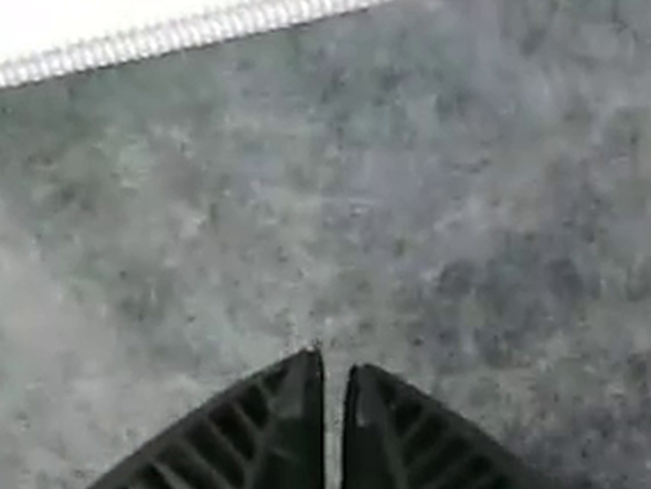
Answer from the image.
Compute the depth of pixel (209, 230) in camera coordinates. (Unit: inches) 6.6 inches
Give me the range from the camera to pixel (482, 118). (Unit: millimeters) 162 millimeters
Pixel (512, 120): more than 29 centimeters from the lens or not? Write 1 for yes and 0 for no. 0
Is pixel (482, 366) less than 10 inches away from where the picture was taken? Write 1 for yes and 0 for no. 1
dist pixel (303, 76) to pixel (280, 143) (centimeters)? 1.1 centimeters
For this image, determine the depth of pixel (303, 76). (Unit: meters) 0.166 meters
